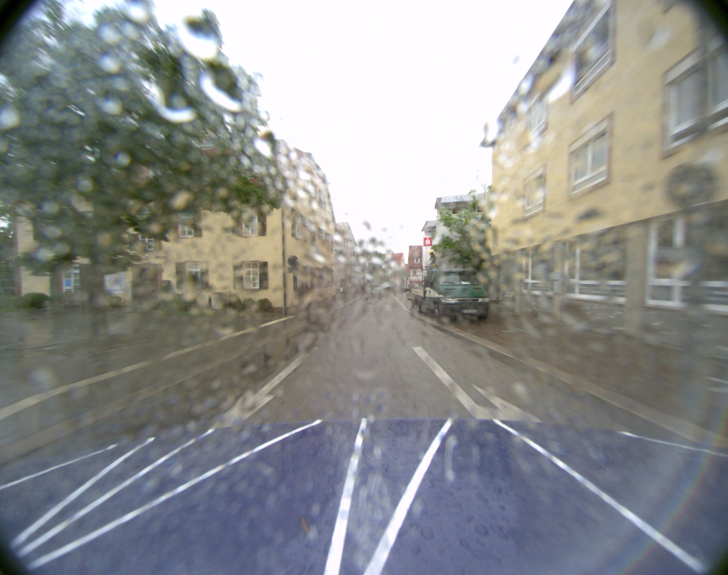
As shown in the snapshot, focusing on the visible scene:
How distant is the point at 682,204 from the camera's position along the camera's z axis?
2.90 meters

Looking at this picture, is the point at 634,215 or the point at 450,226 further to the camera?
the point at 450,226

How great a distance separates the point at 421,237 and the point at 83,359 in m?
35.8

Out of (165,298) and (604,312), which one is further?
(165,298)

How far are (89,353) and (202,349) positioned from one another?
262 centimetres

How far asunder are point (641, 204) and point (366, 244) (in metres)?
53.6

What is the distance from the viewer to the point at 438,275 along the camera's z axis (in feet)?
35.3

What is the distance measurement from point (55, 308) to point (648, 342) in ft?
81.2

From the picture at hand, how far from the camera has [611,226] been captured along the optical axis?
23.5 feet

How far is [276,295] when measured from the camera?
13.9 meters

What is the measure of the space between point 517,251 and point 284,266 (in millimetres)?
11943

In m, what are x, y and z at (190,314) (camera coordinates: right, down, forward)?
(-9.21, 1.26, 13.43)

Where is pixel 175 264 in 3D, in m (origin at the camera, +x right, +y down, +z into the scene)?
(-10.64, -1.45, 14.34)

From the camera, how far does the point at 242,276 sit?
1407cm

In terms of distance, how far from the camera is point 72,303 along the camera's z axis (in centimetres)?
1308

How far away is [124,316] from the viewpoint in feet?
40.5

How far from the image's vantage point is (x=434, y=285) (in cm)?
1092

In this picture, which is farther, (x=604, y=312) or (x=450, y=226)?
(x=450, y=226)

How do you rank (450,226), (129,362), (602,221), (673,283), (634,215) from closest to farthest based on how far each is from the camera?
(129,362) → (634,215) → (602,221) → (673,283) → (450,226)

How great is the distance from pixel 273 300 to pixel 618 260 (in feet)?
56.3

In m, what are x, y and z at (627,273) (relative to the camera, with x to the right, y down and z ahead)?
(6.85, -0.45, 6.68)

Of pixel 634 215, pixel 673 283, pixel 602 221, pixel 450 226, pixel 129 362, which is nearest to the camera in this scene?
pixel 129 362

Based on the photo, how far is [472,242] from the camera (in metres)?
22.3
